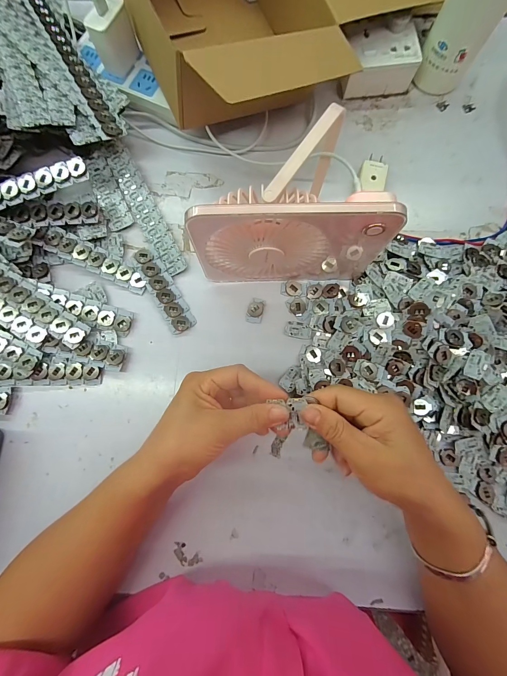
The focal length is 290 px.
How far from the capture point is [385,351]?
315 millimetres

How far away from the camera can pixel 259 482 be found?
31.2 centimetres

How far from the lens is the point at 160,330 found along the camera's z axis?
33.9 centimetres

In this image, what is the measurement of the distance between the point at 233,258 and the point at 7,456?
0.324 m

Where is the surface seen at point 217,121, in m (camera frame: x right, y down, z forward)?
(-0.044, -0.267, 0.361)

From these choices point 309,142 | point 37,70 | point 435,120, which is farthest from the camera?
point 435,120

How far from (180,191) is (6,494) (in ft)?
1.315

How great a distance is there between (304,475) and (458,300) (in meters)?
0.257

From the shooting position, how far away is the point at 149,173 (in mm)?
371

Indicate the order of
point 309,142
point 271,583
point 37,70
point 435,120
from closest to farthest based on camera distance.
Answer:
point 309,142
point 271,583
point 37,70
point 435,120

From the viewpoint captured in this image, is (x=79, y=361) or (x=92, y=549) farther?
(x=79, y=361)

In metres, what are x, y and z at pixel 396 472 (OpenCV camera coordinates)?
(0.104, 0.098, 0.213)

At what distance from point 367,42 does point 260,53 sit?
0.170m

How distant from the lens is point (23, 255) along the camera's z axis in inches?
13.26

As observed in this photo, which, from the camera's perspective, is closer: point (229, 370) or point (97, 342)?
point (229, 370)

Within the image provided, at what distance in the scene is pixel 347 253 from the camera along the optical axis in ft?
1.134

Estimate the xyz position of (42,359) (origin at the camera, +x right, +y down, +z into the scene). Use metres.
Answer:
(-0.230, 0.024, 0.320)

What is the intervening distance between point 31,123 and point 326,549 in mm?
548

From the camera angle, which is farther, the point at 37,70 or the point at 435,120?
the point at 435,120

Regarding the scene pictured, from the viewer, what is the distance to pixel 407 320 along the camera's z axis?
0.318 metres

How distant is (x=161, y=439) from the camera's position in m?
0.236

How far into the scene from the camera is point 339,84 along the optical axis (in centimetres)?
39.2

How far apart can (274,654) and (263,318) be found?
270 mm
